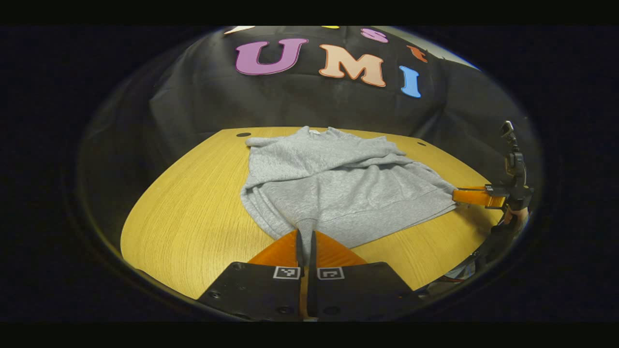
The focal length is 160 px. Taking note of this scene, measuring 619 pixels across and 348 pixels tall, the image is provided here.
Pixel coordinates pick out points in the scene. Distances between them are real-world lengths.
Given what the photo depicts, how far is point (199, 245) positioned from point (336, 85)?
802mm

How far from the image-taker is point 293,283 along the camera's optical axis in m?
0.061

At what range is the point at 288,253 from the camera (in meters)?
0.098

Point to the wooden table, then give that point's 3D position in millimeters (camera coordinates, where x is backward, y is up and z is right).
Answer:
(193, 212), at (-175, -58, -170)

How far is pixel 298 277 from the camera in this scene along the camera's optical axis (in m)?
0.066

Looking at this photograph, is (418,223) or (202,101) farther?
(202,101)

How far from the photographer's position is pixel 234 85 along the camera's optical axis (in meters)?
0.501

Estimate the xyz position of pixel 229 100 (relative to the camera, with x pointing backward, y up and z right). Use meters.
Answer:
(-0.540, 0.389, -0.354)

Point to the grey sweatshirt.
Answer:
(338, 189)

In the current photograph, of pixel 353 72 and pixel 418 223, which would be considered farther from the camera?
pixel 353 72

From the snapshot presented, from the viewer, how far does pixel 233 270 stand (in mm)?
65

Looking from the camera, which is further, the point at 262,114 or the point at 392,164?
the point at 262,114

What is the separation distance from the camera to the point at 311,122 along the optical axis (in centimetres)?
72.2

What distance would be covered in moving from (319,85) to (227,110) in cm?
44.5

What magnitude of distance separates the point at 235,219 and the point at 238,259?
68 mm

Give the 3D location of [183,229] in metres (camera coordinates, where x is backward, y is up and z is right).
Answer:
(-0.144, -0.078, -0.170)

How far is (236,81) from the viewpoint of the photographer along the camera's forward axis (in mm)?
491

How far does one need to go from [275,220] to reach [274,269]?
0.387 ft

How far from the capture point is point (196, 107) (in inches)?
19.12
